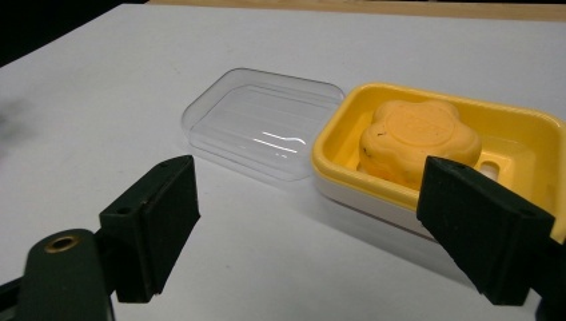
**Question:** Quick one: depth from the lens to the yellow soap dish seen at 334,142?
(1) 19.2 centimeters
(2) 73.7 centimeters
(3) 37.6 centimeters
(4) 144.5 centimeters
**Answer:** 1

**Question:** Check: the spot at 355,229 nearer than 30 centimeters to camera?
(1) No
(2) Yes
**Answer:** 2

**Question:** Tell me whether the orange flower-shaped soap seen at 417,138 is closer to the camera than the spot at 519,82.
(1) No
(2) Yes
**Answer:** 2

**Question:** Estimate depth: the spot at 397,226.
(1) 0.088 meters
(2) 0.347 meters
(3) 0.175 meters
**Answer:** 3

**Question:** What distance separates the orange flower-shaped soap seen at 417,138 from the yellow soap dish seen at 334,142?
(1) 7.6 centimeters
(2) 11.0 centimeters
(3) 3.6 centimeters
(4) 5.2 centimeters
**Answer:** 4

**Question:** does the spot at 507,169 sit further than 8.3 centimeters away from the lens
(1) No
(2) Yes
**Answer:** 2

